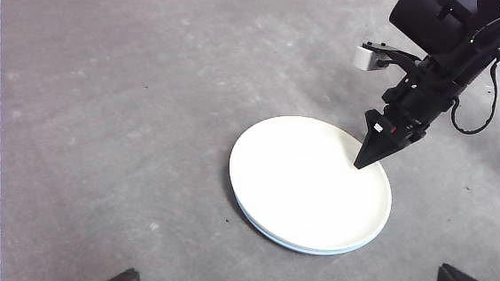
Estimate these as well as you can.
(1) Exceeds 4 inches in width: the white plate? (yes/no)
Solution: yes
